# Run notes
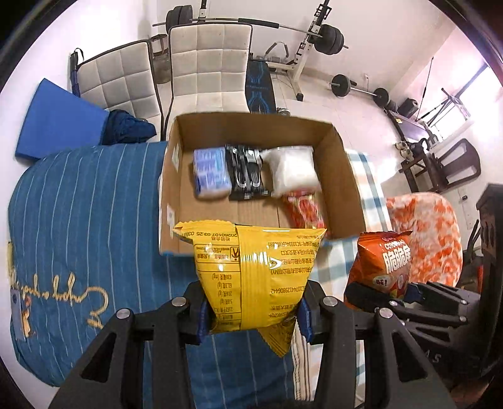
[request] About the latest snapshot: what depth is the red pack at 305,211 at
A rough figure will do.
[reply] 0.37 m.
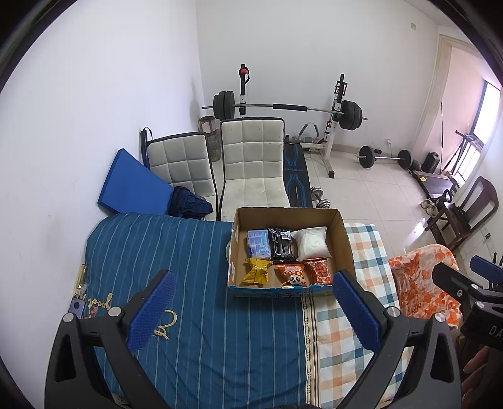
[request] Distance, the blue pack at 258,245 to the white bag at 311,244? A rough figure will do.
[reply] 0.16 m.
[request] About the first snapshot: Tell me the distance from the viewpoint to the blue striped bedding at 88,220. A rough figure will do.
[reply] 0.31 m.
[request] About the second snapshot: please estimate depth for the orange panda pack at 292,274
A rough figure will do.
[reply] 0.51 m.
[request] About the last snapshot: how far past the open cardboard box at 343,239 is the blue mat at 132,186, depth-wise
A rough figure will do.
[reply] 0.26 m.
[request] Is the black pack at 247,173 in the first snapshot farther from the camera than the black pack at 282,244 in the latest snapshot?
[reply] No.
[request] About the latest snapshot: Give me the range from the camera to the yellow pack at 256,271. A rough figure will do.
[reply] 0.52 m.
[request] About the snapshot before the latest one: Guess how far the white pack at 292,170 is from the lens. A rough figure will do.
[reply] 0.36 m.
